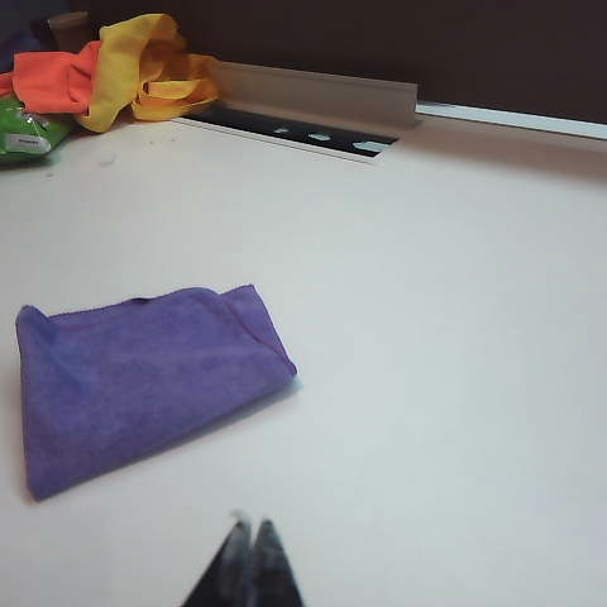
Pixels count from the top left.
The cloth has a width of 187 millimetres.
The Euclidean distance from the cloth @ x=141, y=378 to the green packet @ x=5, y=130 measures 544 millimetres.
